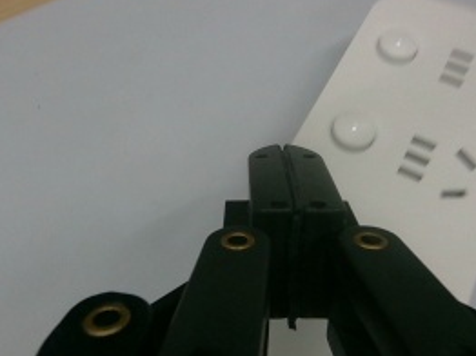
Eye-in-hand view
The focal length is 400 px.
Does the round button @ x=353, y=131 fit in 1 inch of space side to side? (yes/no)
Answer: Yes.
